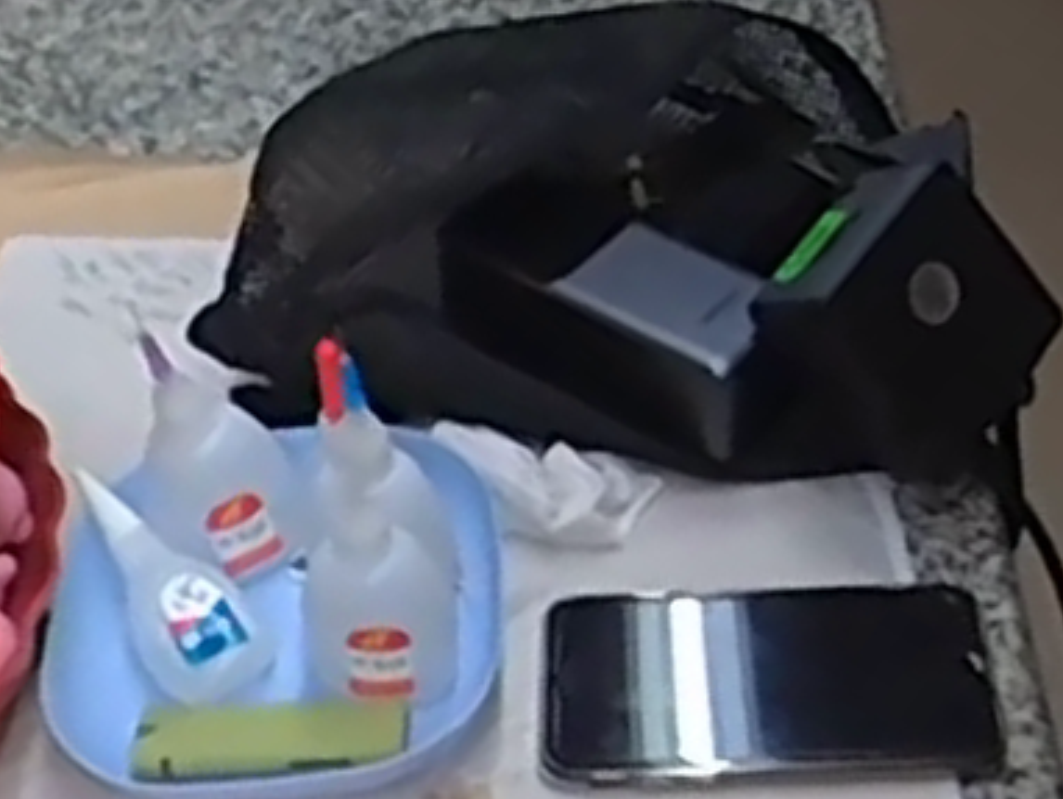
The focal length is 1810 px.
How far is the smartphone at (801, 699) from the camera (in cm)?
56.2
